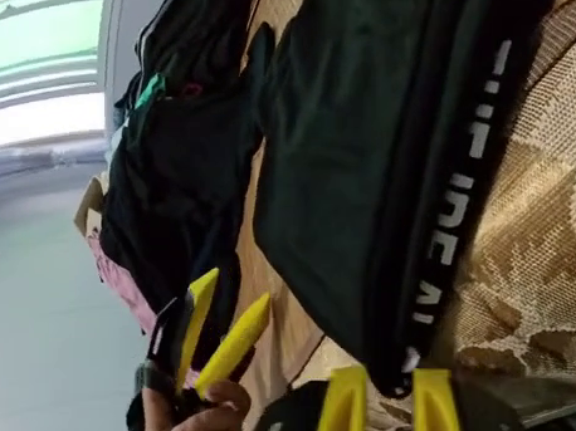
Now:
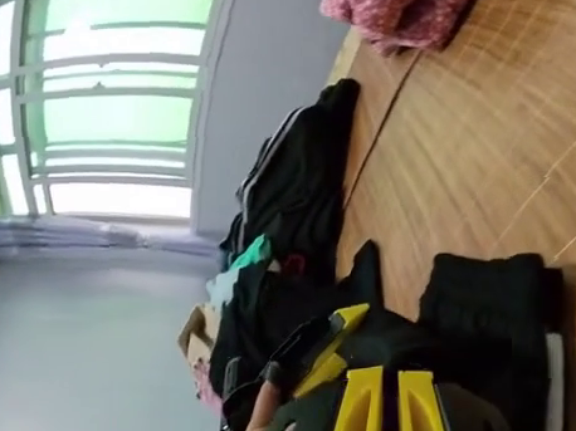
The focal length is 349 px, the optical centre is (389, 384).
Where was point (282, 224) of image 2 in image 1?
[178, 60]
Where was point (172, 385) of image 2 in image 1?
[93, 300]
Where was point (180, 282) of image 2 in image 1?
hidden
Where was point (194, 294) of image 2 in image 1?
hidden
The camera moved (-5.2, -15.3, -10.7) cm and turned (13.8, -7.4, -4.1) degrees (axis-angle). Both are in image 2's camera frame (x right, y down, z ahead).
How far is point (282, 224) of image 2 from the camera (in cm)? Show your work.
In image 1: (178, 60)
Lens distortion: too large to triangulate
Depth ≈ 66.8 cm
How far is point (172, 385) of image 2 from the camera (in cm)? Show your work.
In image 1: (93, 300)
Lens distortion: too large to triangulate
Depth ≈ 171.2 cm
